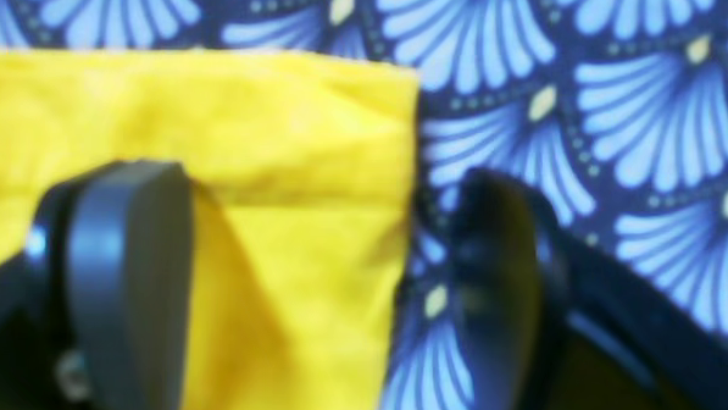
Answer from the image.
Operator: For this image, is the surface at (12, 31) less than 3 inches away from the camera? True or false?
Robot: False
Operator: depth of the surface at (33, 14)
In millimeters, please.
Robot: 110 millimeters
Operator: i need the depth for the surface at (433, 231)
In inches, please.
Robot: 4.6 inches
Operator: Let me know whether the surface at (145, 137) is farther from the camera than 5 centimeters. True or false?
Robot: True
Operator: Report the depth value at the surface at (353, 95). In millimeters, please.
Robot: 113 millimeters
